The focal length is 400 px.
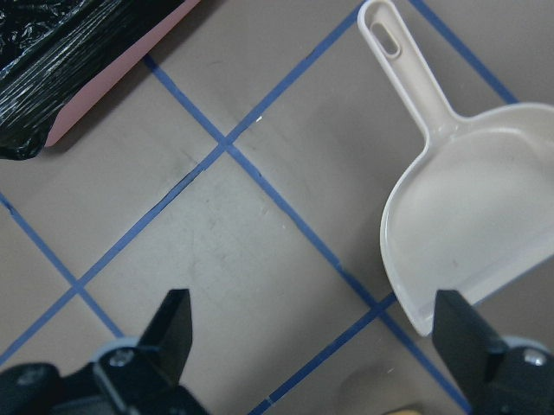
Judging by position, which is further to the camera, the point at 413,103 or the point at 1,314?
the point at 1,314

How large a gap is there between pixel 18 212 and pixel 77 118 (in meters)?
0.125

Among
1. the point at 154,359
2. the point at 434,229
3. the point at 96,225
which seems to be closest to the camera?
the point at 154,359

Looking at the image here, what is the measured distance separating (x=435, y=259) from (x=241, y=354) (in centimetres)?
22.3

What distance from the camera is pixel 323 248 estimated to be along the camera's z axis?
417 millimetres

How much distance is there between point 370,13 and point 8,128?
0.374 metres

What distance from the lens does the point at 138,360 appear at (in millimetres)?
97

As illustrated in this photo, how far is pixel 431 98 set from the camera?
1.335ft

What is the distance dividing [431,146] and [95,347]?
0.415m

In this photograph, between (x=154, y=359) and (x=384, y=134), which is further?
(x=384, y=134)

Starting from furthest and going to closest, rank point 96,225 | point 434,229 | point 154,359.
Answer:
point 96,225
point 434,229
point 154,359

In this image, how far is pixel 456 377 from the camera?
0.397ft

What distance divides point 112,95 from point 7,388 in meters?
0.395

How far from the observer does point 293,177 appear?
418 mm

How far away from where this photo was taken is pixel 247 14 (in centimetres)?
41.8

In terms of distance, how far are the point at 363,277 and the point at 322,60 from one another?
230 mm

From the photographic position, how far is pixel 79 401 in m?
0.092

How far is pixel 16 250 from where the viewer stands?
0.441 meters

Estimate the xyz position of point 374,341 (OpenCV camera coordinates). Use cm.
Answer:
(9.6, 13.9, 41.2)

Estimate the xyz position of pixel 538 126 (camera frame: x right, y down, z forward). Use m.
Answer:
(0.252, -0.078, 0.389)

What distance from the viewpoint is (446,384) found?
405 millimetres

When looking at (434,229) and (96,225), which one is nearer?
(434,229)

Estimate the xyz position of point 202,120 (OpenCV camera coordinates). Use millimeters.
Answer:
(-82, -91, 423)
